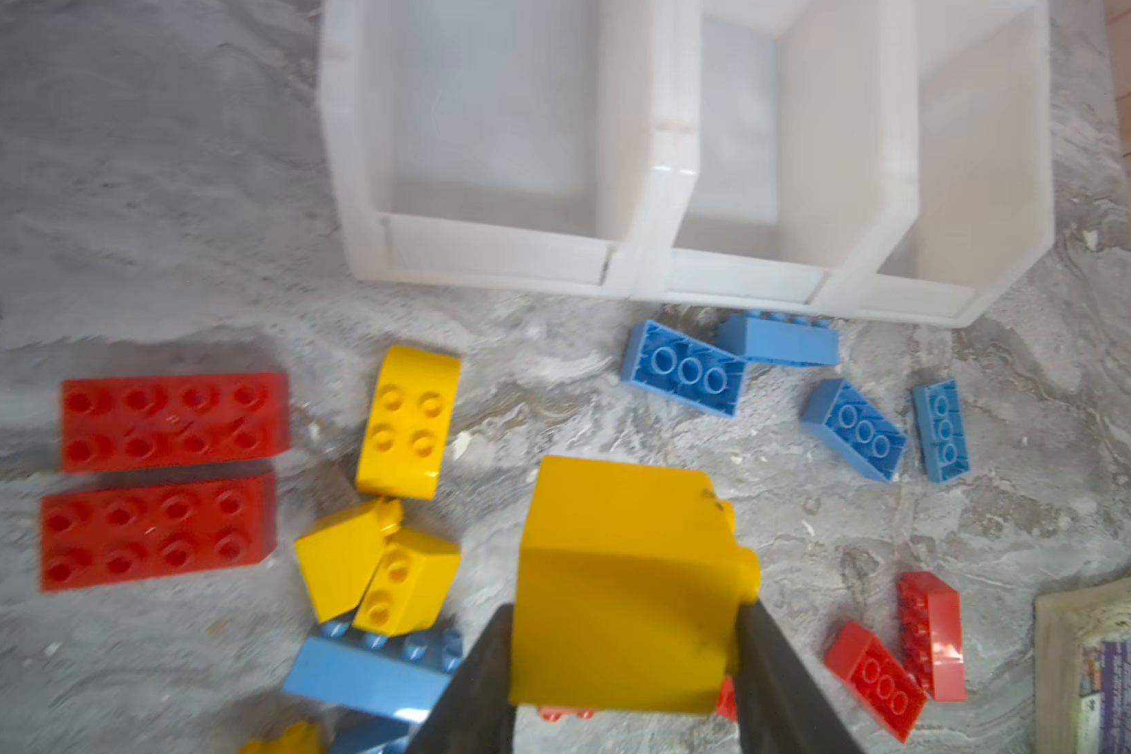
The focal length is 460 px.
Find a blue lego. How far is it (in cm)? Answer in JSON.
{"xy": [841, 417], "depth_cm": 28.1}
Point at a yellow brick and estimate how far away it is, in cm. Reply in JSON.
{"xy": [640, 577], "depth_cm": 7.9}
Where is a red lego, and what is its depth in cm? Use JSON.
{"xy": [156, 420], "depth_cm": 17.4}
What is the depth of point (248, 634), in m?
0.197
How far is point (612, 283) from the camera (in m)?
0.218
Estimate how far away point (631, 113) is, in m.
0.201
